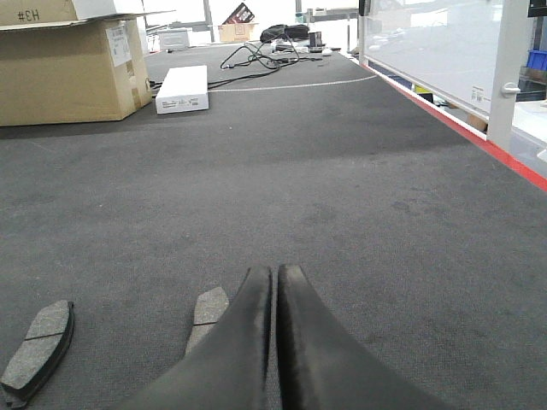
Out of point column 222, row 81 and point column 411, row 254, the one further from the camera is point column 222, row 81.
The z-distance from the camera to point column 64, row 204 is sixty-three centimetres.
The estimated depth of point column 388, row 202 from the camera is fifty-seven centimetres.
